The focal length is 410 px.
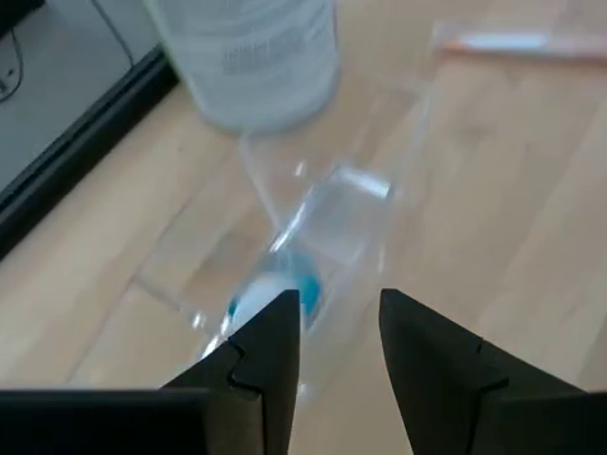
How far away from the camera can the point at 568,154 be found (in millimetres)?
228

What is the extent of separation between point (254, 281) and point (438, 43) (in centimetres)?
20.2

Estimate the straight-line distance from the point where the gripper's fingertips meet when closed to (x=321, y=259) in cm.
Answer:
11.3

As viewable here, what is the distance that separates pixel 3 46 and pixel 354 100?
7.222 ft

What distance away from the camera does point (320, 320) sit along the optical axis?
208mm

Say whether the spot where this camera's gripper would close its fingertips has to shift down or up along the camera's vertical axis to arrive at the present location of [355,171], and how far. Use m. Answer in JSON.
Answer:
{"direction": "up", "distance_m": 0.053}

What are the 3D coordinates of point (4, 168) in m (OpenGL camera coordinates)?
(-1.101, 0.216, -1.482)

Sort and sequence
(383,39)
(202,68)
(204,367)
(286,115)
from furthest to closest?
(383,39), (286,115), (202,68), (204,367)

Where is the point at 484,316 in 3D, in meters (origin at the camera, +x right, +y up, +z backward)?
(0.087, -0.043, -0.197)

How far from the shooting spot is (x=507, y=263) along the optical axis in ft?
0.68

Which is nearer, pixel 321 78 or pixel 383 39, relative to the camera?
pixel 321 78

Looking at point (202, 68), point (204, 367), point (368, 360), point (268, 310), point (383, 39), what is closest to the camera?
point (204, 367)

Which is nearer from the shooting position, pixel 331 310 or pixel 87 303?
pixel 331 310

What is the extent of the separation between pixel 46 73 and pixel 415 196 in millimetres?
1941

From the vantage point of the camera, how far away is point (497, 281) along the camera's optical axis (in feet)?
0.67

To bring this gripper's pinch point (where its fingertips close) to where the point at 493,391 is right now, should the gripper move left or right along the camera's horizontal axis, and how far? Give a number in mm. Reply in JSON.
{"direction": "right", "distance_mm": 18}

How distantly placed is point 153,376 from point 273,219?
0.10 m

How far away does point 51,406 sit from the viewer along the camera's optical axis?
0.04 m

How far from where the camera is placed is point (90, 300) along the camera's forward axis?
0.765ft

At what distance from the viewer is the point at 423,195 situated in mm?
231

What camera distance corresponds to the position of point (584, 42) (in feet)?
0.85

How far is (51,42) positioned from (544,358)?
7.138 ft

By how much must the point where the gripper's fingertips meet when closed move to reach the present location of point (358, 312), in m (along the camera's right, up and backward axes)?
(0.019, -0.023, -0.098)

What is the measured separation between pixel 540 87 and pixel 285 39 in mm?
161

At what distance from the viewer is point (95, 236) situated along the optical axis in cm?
25.3

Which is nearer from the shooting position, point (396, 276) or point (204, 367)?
point (204, 367)

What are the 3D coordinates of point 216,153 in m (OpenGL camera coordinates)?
(-0.056, 0.048, -0.266)
